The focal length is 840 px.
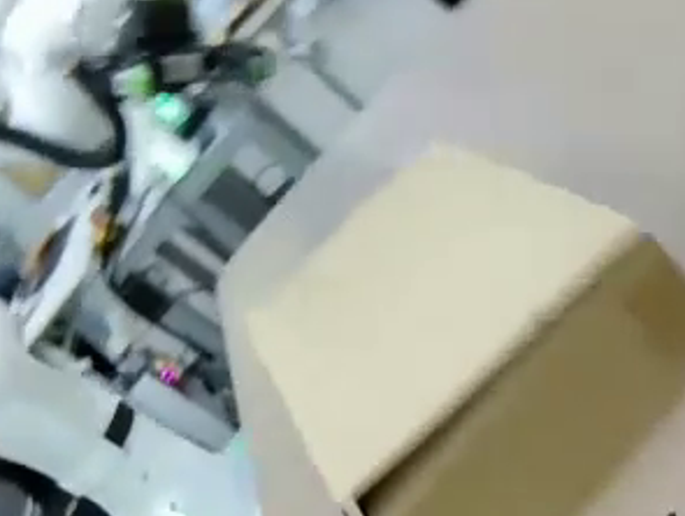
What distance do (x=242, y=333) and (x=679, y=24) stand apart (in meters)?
0.528

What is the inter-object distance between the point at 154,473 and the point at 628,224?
637 millimetres

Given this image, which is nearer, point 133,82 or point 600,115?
point 600,115

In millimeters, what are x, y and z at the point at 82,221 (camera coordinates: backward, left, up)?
(-2670, 847, 121)

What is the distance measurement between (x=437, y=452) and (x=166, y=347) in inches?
85.87

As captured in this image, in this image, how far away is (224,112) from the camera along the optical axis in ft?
7.894

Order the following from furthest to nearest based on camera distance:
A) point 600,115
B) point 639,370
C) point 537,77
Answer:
point 537,77, point 600,115, point 639,370

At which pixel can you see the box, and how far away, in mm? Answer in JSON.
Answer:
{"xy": [474, 359], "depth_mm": 366}

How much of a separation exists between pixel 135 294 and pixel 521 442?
2075 mm

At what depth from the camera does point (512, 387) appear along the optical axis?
355 mm

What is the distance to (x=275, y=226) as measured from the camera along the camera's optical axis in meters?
1.007

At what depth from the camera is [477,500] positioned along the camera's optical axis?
36.9 centimetres

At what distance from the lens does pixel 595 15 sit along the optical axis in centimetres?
71.6

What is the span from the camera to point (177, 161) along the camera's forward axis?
2.228 metres

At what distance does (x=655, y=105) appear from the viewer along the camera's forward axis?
560 millimetres

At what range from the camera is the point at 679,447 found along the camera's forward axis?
1.217 feet

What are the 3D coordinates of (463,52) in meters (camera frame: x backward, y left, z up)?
(-0.901, -0.129, 0.225)

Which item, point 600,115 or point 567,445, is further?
point 600,115
